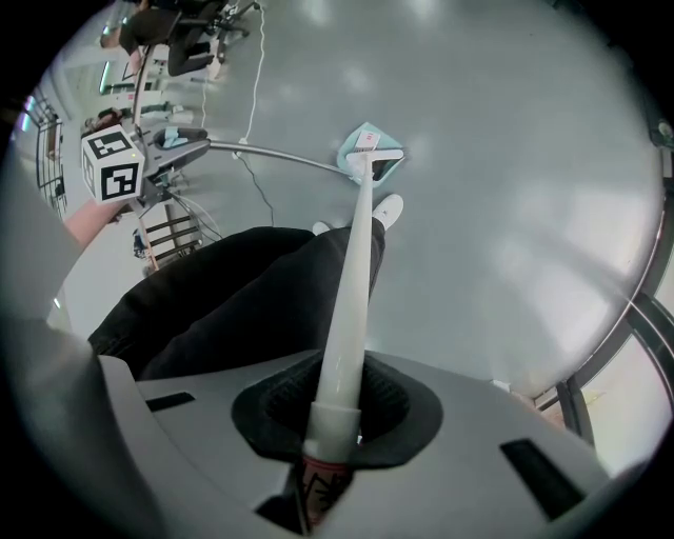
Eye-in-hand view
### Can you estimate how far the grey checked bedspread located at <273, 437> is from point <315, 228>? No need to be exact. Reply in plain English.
This image doesn't seem to have a grey checked bedspread in it.

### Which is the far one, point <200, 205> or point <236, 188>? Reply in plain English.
Between point <200, 205> and point <236, 188>, the one lying at greater depth is point <200, 205>.

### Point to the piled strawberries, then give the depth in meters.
I can't see the piled strawberries here.

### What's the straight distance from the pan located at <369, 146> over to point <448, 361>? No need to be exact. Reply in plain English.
The straight-line distance between the pan located at <369, 146> and point <448, 361> is 1.39 m.

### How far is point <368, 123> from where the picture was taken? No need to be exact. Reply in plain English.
Point <368, 123> is at a depth of 0.58 m.

